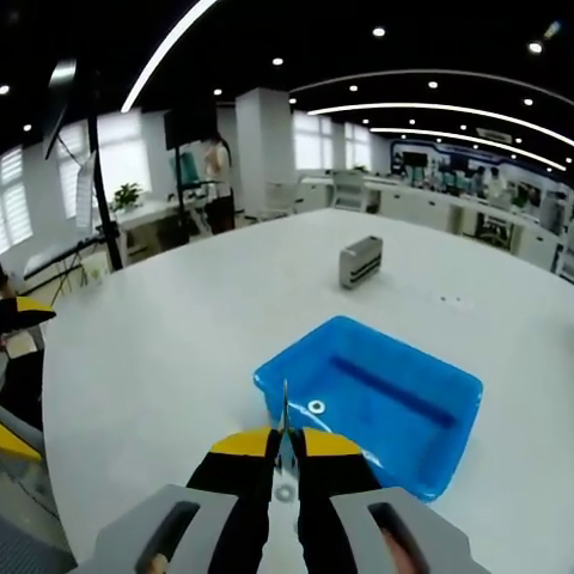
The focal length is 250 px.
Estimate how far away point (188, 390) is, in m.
0.249
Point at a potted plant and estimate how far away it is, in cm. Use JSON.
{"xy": [128, 194], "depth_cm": 240.3}
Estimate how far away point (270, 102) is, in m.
3.196
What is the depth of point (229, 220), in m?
2.281
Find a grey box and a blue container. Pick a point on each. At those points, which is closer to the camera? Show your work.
Grey box: at (359, 260), depth ~ 40.2 cm
Blue container: at (398, 401), depth ~ 21.8 cm
Compare the depths: 21.8 < 40.2
Closer to the camera: blue container
